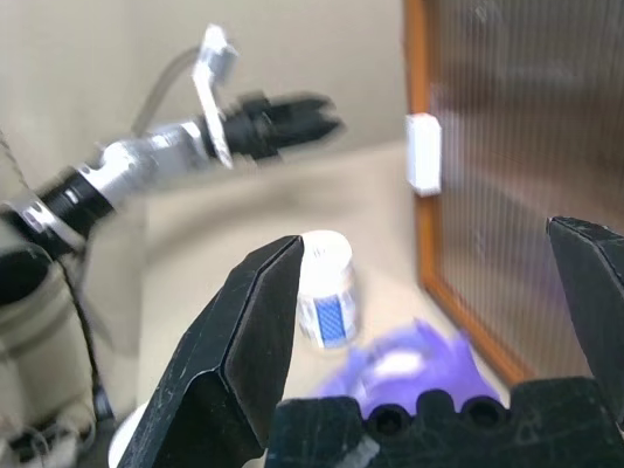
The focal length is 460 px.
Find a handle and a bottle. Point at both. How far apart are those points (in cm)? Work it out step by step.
Handle: at (423, 153), depth ≈ 36.0 cm
Bottle: at (321, 289), depth ≈ 35.5 cm
Offset in the image plane ≈ 13.2 cm
Depth offset = 36.0 − 35.5 = 0.5 cm
Straight-line distance = √(offset in the image plane² + depth offset²) = √(13.2² + 0.5²) = 13.2 cm
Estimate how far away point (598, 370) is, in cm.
8.4
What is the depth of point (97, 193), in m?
0.414
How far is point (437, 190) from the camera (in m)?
0.376
